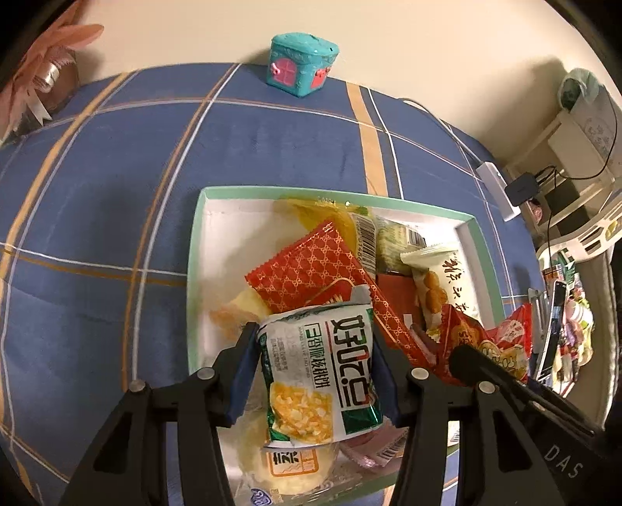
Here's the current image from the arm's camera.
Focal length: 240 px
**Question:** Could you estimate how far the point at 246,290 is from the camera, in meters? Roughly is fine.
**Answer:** The camera is 0.13 m from the point at 246,290.

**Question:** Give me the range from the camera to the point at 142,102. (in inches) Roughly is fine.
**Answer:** 8 in.

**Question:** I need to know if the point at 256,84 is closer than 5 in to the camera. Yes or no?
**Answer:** no

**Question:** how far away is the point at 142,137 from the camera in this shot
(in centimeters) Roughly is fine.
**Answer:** Looks like 19 cm.

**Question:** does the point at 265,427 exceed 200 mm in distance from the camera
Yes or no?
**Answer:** no

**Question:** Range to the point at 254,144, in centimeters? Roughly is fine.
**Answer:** Approximately 22 cm.

